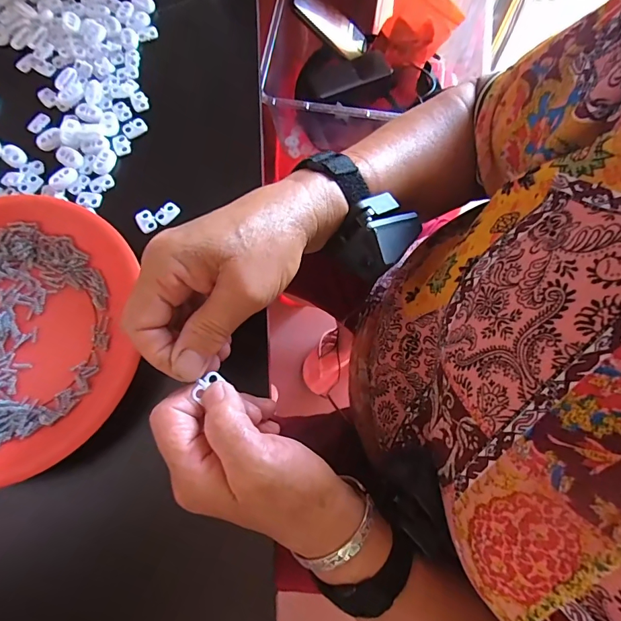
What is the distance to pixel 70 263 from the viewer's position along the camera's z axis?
0.991 ft

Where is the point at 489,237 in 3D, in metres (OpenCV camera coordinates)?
(0.101, -0.041, 0.229)

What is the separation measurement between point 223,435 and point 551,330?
0.163 m

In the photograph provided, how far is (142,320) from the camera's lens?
0.684ft

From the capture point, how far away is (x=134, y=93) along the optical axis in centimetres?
34.8

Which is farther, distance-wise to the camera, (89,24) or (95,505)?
(95,505)

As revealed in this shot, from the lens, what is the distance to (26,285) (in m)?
0.300

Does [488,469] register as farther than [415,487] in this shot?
No

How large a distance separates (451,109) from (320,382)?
2.547 feet

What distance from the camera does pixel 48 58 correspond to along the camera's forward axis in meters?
0.359

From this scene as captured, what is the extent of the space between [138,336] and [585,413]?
0.210m

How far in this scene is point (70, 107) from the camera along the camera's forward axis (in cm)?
34.2

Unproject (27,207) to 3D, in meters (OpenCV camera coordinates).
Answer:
(-0.206, -0.075, 0.296)

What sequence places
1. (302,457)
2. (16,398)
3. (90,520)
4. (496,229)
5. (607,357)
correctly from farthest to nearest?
(90,520), (16,398), (496,229), (302,457), (607,357)

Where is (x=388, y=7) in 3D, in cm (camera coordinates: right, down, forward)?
(12.9, -50.5, 67.6)

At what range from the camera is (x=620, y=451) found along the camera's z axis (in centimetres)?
16.3

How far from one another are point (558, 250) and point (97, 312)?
0.292m

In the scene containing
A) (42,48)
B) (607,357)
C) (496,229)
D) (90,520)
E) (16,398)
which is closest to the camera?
(607,357)

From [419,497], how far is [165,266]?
190 millimetres

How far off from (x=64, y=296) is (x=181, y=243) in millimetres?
152

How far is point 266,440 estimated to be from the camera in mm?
200

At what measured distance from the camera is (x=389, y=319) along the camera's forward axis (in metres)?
0.323

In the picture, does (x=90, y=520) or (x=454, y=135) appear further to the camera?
(x=90, y=520)
